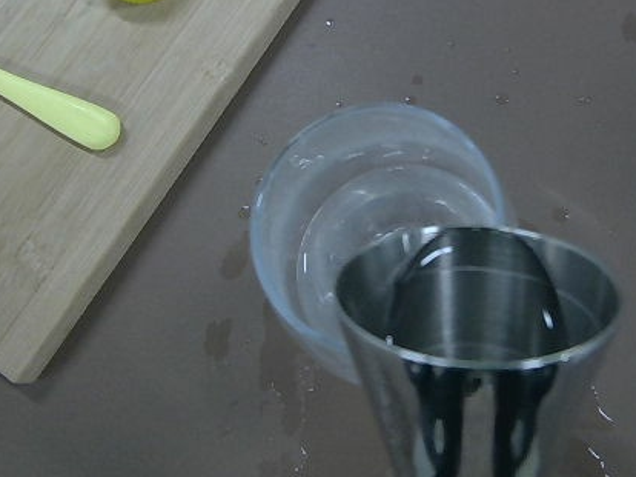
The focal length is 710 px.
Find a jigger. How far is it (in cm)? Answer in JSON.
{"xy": [480, 328], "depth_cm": 16.7}
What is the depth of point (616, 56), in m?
0.391
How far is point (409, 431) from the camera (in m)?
0.142
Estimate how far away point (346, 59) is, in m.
0.405
